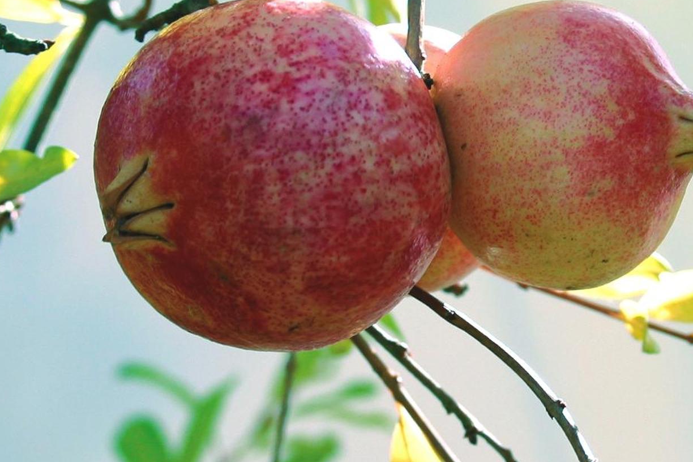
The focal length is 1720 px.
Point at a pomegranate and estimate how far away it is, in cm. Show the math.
Location: (270, 171)
Opposite edges: (148, 46), (396, 300)
Apparent span = sqrt((396 - 148)^2 + (300 - 46)^2) = 355 px
Actual span ≈ 7.2 cm
Distance = focal length * actual span / apparent span = 1720 * 7.2 / 355 = 34.9 cm
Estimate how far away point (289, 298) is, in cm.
34.7
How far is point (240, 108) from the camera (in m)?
0.34
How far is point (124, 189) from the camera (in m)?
0.35
